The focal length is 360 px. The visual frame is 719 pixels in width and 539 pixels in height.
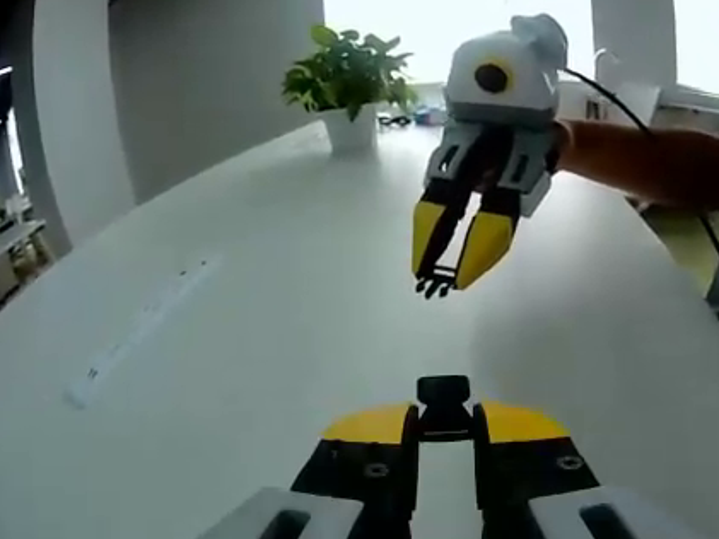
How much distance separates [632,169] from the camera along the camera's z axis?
269 mm

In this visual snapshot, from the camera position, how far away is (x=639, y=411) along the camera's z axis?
167mm

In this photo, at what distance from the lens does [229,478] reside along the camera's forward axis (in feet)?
0.651

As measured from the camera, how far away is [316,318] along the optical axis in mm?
334

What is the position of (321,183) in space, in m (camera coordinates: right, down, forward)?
(-0.081, -0.174, 0.731)

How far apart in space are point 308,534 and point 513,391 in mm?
202

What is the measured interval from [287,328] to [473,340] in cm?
16.6

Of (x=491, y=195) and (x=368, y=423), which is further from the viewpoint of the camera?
(x=491, y=195)

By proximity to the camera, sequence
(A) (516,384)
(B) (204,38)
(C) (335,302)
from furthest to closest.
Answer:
(B) (204,38) > (C) (335,302) > (A) (516,384)

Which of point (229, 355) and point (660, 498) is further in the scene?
point (229, 355)

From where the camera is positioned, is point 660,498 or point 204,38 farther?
point 204,38

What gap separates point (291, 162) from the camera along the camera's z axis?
3.175 ft

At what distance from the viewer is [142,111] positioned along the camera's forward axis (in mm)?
2644

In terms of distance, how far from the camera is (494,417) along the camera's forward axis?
0.306ft

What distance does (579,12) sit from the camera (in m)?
1.507

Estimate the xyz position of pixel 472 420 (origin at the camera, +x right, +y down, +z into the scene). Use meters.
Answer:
(0.035, 0.051, 0.110)

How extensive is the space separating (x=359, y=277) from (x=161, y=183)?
3126mm

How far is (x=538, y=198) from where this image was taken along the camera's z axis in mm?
202

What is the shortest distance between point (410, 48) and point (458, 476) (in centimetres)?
243.5

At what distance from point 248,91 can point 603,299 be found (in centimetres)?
271.3

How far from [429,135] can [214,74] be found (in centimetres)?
221.9

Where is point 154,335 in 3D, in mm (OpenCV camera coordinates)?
(-231, 76, 353)

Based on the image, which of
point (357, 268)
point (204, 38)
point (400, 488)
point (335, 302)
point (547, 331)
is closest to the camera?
point (400, 488)
